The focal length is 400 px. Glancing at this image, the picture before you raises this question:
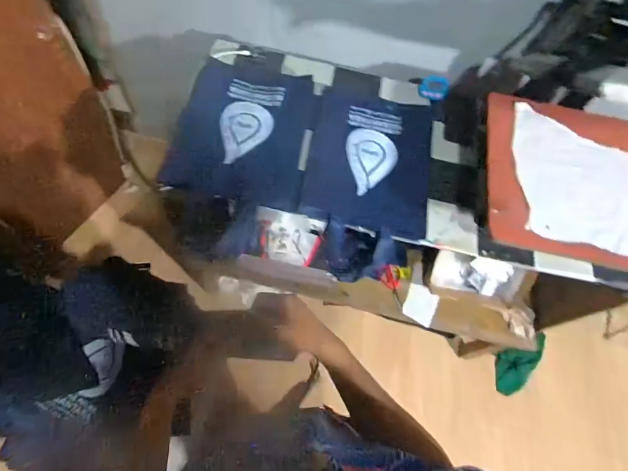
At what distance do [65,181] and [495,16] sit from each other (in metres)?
1.43

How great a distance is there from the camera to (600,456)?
5.336 ft

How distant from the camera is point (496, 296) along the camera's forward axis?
142.3 centimetres

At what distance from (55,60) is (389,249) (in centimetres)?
121.7

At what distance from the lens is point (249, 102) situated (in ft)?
3.36

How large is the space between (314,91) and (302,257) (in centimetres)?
53.5

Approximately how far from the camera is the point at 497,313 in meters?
1.44

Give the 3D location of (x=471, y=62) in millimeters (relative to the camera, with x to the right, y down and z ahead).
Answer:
(439, -485, 1157)

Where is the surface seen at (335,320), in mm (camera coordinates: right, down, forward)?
(88, 361, 1701)

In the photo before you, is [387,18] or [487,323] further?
[487,323]

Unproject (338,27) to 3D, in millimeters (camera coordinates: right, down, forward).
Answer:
(72, -630, 1221)

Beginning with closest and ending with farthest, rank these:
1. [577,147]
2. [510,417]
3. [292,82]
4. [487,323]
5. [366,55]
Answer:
[577,147] < [292,82] < [366,55] < [487,323] < [510,417]

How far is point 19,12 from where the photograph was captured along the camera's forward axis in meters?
1.00

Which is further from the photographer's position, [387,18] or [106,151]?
[106,151]

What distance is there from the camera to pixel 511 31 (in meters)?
1.07

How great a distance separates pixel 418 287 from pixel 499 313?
12.13 inches

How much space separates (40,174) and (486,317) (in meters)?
1.60

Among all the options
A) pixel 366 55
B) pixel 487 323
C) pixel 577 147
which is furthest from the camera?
pixel 487 323

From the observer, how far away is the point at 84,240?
1638mm

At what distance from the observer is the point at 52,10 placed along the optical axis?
3.526 ft

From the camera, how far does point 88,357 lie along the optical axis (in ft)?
3.40

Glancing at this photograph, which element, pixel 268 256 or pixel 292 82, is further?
pixel 268 256

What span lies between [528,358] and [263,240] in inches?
46.09
